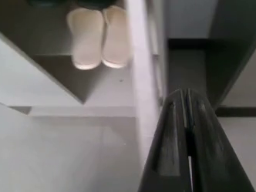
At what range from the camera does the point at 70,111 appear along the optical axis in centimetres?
105.0

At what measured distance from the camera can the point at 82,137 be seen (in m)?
1.02

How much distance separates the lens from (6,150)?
107.4 centimetres

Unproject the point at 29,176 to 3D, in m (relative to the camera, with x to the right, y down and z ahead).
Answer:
(-0.381, 0.317, 1.030)

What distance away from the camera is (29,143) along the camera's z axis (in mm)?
1063

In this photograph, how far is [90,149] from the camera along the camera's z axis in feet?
3.31

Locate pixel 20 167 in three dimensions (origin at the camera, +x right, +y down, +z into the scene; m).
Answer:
(-0.416, 0.284, 1.045)

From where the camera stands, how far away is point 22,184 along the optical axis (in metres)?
1.03

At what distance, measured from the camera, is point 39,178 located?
102.1cm

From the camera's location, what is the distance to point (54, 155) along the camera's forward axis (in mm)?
1032

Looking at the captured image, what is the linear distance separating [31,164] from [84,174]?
0.22 metres

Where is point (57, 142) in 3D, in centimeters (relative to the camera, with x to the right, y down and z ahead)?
(-27.5, 18.5, 104.1)

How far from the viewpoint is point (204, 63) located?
1.07m
